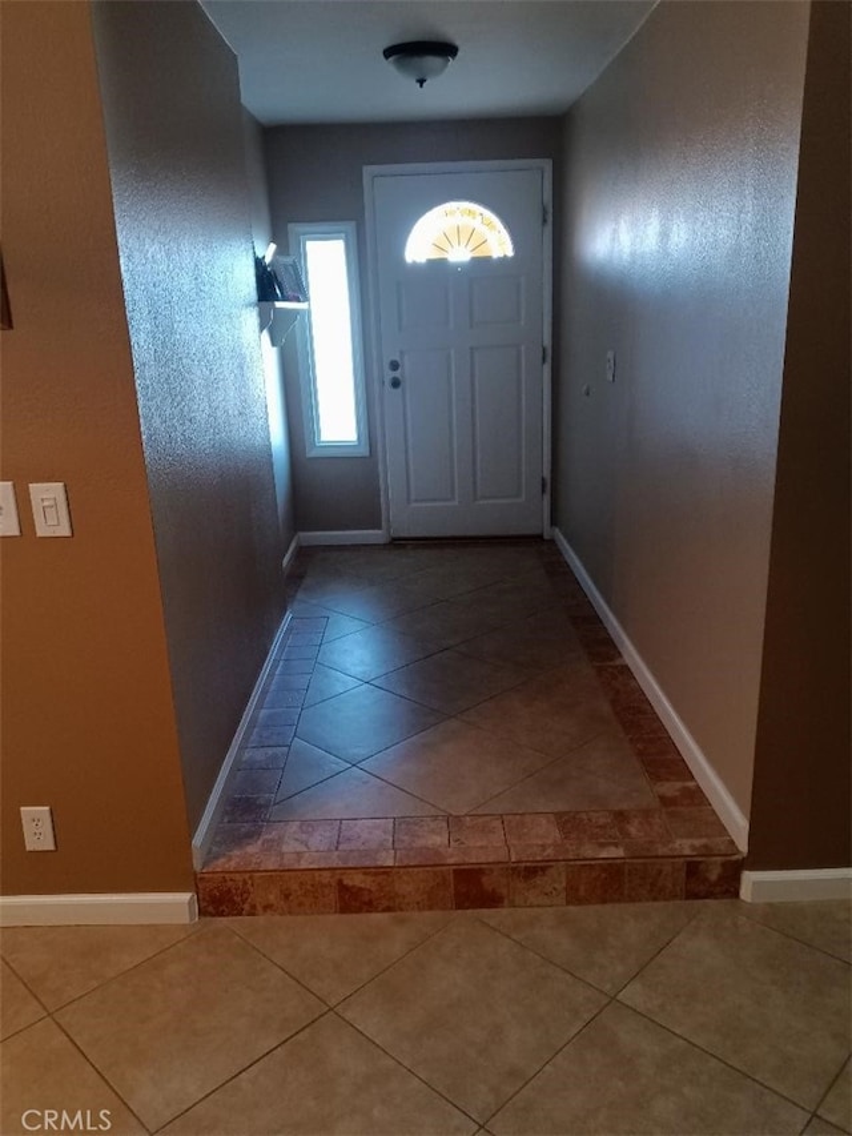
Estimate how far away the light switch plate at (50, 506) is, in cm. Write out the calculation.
Edges: (46, 482), (54, 538)
Real size ≈ 12.7 cm
Size in the image = sqrt((54 - 46)^2 + (538 - 482)^2) = 57 px
Focal length ≈ 840 px
Depth = focal length * real size / size in the image = 840 * 12.7 / 57 = 187.2 cm
